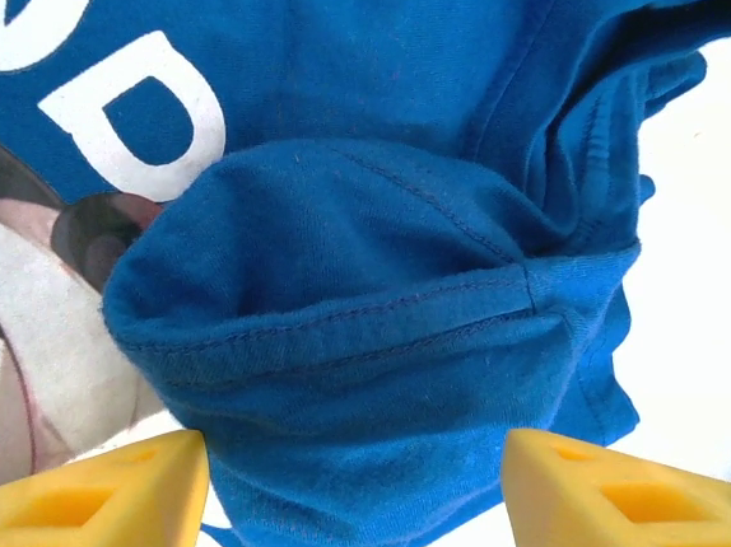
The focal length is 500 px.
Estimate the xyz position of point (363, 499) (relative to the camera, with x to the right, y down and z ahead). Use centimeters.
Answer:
(0.0, 4.3, 9.6)

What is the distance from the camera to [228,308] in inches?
3.85

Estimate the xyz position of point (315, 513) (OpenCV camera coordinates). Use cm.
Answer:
(-1.0, 4.8, 9.9)

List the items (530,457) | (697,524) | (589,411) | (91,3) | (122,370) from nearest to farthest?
(697,524)
(530,457)
(91,3)
(122,370)
(589,411)

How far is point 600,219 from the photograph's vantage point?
0.450 feet

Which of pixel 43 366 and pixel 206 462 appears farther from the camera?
pixel 43 366

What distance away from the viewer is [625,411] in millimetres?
226

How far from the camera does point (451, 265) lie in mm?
112

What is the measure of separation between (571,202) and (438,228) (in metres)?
0.053

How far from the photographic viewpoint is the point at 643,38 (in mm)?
141

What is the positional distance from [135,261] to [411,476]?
68 mm

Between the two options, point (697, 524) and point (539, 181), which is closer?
point (697, 524)

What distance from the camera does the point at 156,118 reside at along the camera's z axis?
114 mm

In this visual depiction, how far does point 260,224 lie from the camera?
101 millimetres

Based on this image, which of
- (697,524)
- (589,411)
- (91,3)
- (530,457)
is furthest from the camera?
(589,411)

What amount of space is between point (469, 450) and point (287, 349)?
0.046m

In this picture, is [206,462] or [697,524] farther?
[206,462]

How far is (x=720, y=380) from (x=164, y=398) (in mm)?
336

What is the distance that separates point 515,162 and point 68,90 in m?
0.112

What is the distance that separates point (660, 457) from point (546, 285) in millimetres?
248

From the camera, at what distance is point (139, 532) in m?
0.066

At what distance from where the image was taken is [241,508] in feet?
0.330

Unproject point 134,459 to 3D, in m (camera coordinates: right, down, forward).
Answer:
(-0.037, 0.030, 0.078)
